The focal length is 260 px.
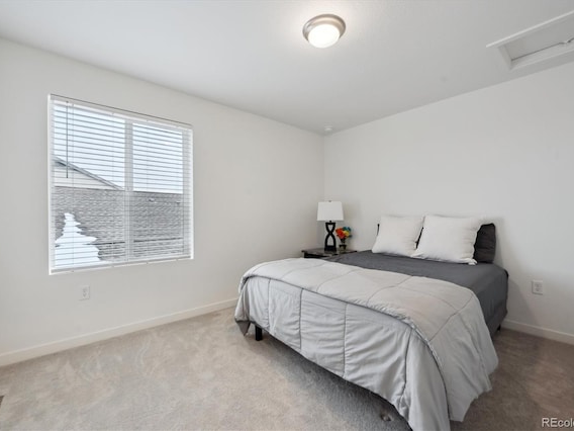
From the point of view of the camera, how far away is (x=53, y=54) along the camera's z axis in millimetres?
2105

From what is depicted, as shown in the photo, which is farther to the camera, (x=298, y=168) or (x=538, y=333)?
(x=298, y=168)

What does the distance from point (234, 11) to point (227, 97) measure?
4.17 ft

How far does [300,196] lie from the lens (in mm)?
3952

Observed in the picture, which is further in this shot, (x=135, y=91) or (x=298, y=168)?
(x=298, y=168)

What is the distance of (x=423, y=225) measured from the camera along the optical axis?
2.89 m

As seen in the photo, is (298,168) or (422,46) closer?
(422,46)

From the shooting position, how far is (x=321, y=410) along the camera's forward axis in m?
1.48

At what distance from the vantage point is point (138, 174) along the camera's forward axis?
2.55 metres

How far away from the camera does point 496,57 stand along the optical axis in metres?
2.18

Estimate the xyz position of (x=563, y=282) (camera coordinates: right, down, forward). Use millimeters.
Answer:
(2413, 588, 2325)

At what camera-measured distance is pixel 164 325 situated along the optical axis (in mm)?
2608

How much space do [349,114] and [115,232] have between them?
2968 millimetres

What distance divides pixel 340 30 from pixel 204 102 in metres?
1.74

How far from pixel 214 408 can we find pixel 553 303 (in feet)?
9.60

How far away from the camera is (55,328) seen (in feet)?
6.90

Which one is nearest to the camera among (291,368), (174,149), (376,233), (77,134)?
(291,368)

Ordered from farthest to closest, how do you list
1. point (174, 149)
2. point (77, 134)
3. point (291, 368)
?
1. point (174, 149)
2. point (77, 134)
3. point (291, 368)

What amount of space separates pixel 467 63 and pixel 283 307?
2545 mm

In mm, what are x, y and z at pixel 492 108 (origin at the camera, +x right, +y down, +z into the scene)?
(2068, -1071, 2672)

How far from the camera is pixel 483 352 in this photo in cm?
144

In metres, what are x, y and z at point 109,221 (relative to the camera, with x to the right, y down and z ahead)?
(-1.61, 0.05, 2.37)

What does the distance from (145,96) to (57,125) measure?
30.7 inches
